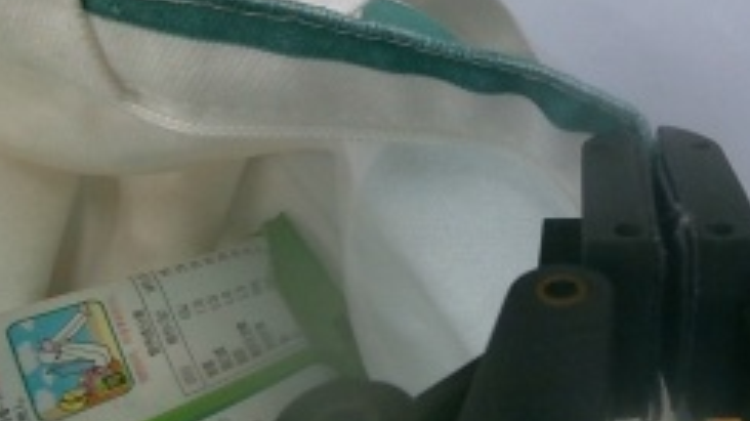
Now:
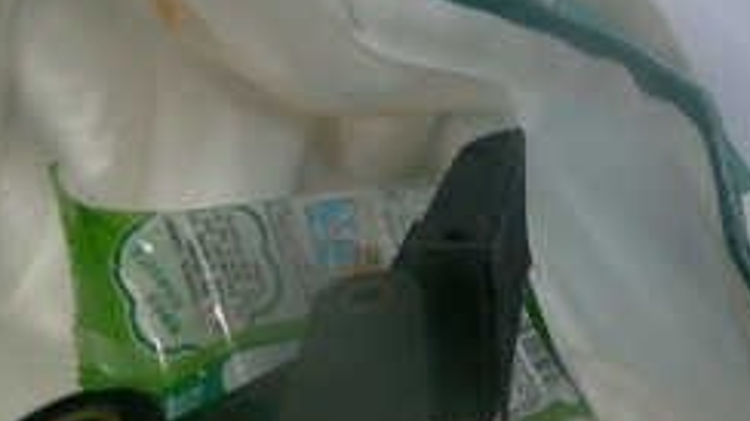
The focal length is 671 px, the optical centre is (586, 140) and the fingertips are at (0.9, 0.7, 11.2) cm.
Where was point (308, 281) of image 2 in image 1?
out of view
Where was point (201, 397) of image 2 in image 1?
out of view
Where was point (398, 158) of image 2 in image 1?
[193, 221]
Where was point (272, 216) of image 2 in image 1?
out of view
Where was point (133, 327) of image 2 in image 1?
out of view
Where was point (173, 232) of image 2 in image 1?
out of view
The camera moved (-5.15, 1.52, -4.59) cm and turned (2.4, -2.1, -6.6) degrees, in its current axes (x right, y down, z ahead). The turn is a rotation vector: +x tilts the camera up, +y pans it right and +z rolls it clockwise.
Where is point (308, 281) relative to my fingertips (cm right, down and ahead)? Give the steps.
In image 1: out of view, so can't triangulate
Estimated depth ≈ 20.0 cm
Right of the camera = (x - centre x) · depth / focal length = (308 - 586) · 20.0 / 671 = -8.3 cm
Down from the camera = (y - centre y) · depth / focal length = (281 - 140) · 20.0 / 671 = 4.2 cm
Offset = (right, down, depth) - fingertips = (-8.3, 4.2, 20.0) - (0.9, 0.7, 11.2) = (-9.2, 3.5, 8.8) cm
Is that point where the fingertips would close? no
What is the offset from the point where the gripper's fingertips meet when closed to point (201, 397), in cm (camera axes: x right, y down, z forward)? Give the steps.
In image 1: out of view, so can't triangulate
Estimated depth ≈ 16.9 cm
Right of the camera ≈ -9.8 cm
Down from the camera ≈ 6.6 cm
Offset = (right, down, depth) - fingertips = (-9.8, 6.6, 16.9) - (0.9, 0.7, 11.2) = (-10.7, 5.9, 5.7) cm
Is that point where the fingertips would close? no
